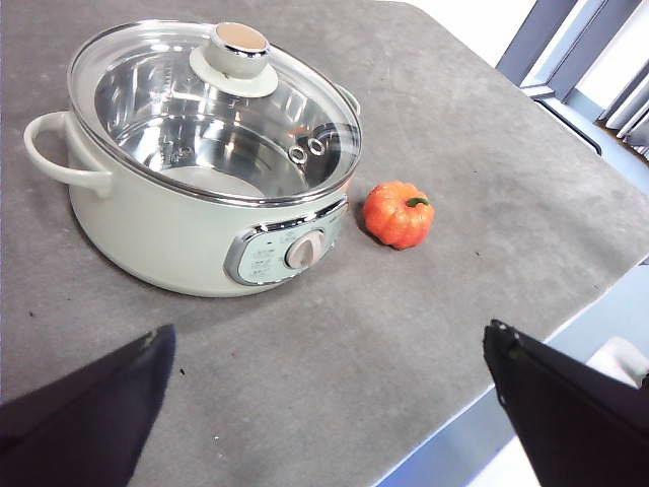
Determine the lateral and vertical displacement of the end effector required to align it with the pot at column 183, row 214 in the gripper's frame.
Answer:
left: 10.5 cm / down: 2.2 cm
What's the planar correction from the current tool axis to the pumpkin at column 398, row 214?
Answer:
right: 7.4 cm / down: 7.7 cm
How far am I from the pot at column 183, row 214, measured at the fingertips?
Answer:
22.4 cm
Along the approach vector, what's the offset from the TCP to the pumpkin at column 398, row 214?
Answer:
37.9 cm
